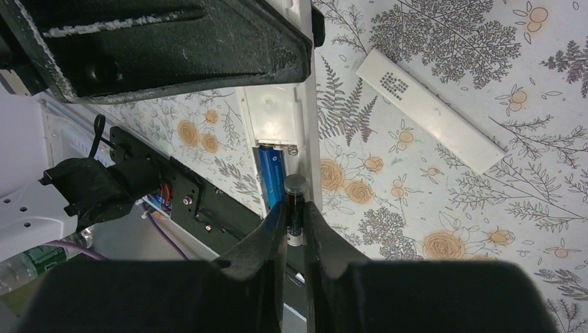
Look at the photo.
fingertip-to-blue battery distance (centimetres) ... 3.1
